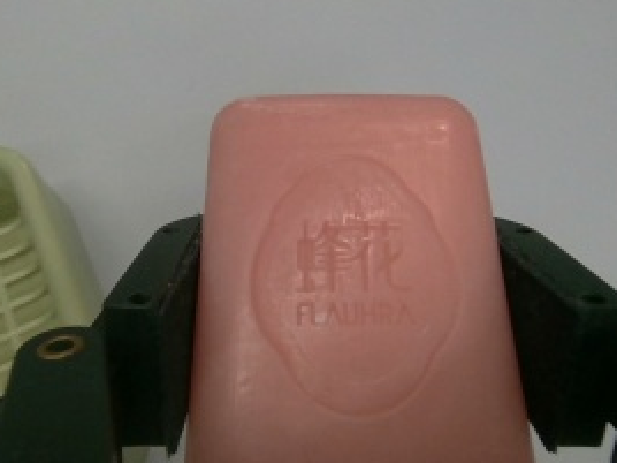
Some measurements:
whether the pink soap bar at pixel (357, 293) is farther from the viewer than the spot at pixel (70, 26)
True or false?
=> false
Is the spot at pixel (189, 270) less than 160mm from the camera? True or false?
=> true
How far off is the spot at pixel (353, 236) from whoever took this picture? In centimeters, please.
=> 7.3
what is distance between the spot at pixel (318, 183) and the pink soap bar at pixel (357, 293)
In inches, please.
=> 0.7
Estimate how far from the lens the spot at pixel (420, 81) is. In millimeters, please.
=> 232
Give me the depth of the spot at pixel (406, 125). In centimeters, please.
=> 8.0
